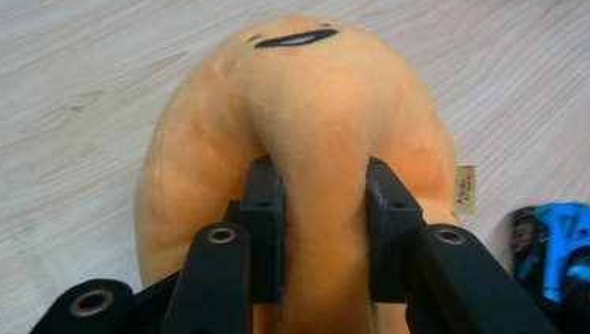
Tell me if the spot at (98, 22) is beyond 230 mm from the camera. Yes.
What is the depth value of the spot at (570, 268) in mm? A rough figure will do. Approx. 177 mm.
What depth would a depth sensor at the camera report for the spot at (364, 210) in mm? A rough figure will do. Approx. 89 mm.
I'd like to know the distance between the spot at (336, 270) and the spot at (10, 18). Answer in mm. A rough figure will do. Approx. 374 mm.
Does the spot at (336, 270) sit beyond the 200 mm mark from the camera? No.
